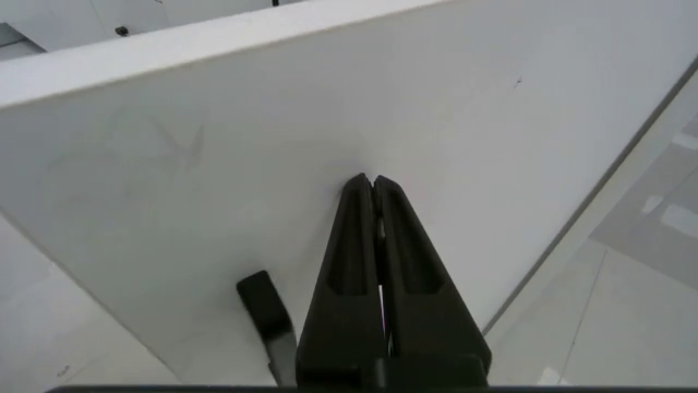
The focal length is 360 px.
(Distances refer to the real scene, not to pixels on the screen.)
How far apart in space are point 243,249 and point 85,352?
83.2 centimetres

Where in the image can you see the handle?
[265, 308]

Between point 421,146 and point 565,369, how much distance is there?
77.1cm

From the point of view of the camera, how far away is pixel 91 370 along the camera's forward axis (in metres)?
0.69

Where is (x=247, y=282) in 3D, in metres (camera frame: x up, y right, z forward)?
(-0.028, -0.035, 0.123)

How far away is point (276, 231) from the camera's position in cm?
11.8

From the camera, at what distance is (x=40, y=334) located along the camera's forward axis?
0.73m

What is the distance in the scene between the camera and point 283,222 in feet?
0.39

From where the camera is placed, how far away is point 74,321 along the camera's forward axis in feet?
2.49

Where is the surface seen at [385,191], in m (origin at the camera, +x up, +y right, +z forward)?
(0.003, 0.012, 0.113)

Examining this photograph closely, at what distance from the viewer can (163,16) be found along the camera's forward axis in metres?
0.78

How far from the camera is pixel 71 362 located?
2.296 feet

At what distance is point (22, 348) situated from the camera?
71.4 centimetres

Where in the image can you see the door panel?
(196, 164)
